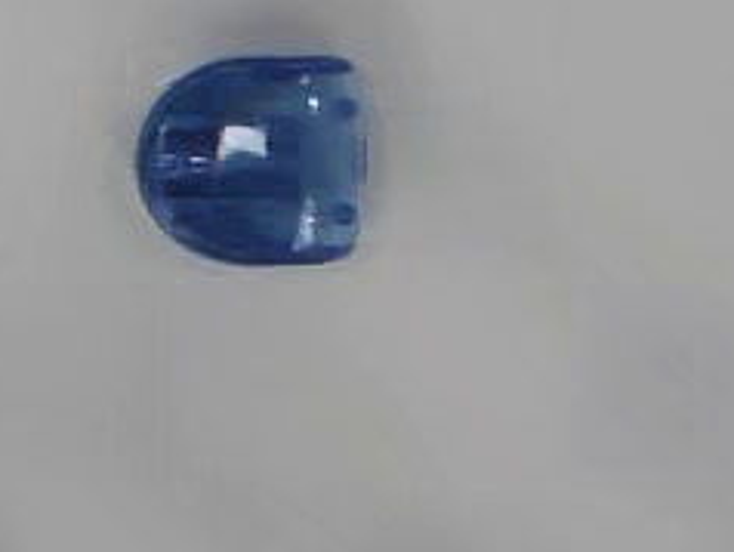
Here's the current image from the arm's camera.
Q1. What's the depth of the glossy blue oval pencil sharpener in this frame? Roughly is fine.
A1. 26 cm from the camera.

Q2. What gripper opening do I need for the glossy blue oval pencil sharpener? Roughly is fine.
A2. I'd estimate 4 cm.

